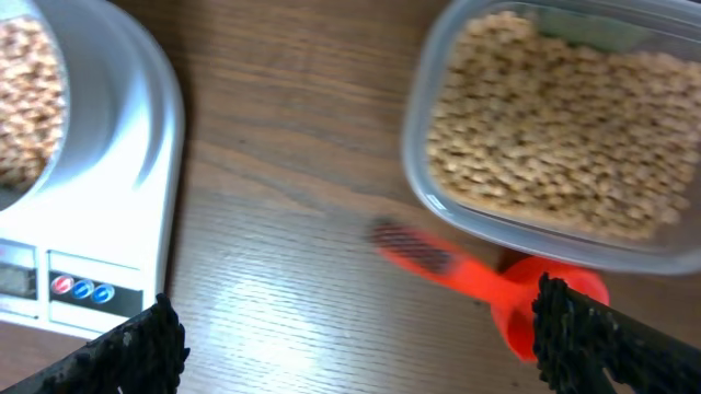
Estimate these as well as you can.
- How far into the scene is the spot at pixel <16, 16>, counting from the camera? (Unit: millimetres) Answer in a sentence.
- From the lens, the spot at pixel <16, 16> is about 185 millimetres away.
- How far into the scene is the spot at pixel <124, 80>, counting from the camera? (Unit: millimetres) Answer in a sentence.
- From the lens, the spot at pixel <124, 80> is about 196 millimetres away.
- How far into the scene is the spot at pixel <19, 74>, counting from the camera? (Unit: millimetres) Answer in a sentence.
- From the lens, the spot at pixel <19, 74> is about 185 millimetres away.
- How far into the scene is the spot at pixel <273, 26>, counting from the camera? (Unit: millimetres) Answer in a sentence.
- From the lens, the spot at pixel <273, 26> is about 227 millimetres away.
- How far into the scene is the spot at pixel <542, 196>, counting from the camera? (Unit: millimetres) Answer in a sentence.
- From the lens, the spot at pixel <542, 196> is about 185 millimetres away.
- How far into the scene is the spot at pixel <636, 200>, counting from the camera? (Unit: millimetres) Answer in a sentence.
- From the lens, the spot at pixel <636, 200> is about 181 millimetres away.
